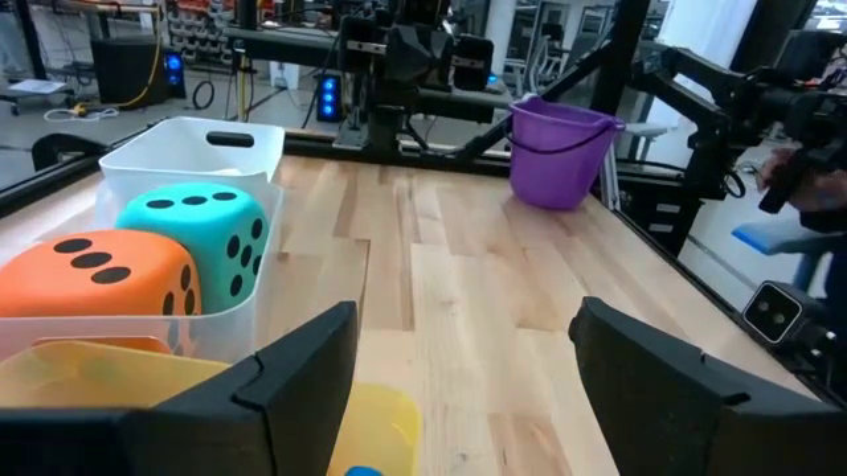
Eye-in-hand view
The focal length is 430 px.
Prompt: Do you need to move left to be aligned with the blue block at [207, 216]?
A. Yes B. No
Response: A

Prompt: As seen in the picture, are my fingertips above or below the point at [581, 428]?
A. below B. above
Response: B

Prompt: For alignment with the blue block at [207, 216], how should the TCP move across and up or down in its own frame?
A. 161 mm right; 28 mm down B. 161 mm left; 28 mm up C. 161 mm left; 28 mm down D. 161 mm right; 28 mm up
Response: C

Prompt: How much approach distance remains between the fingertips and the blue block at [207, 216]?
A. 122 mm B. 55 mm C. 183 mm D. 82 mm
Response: C

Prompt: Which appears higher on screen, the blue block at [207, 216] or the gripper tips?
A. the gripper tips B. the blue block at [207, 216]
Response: B

